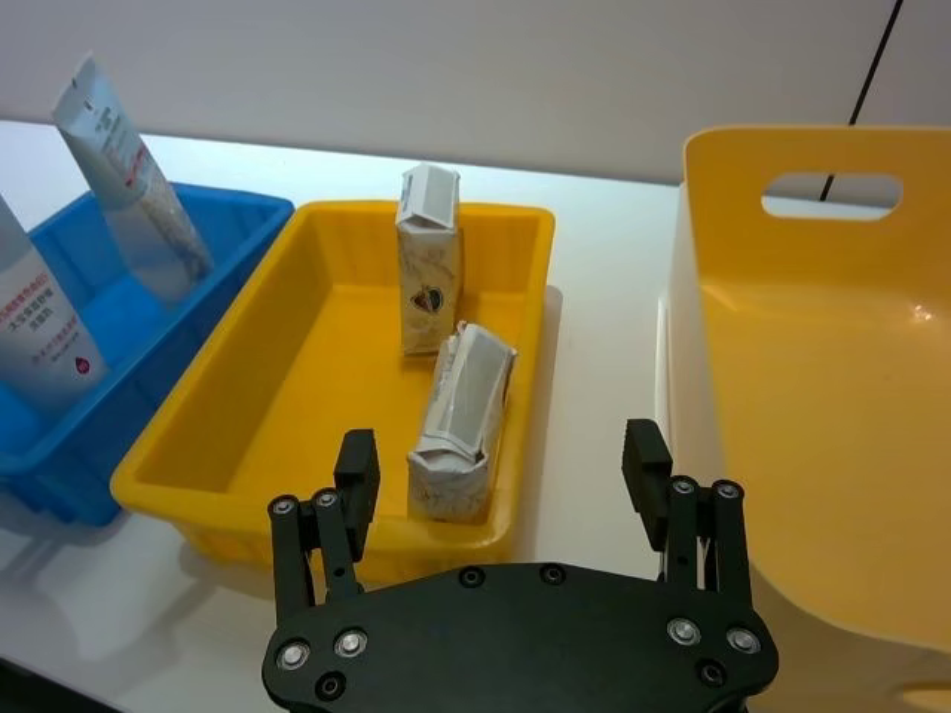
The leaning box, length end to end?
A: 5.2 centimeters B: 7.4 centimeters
B
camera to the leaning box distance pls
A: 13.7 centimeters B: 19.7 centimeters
B
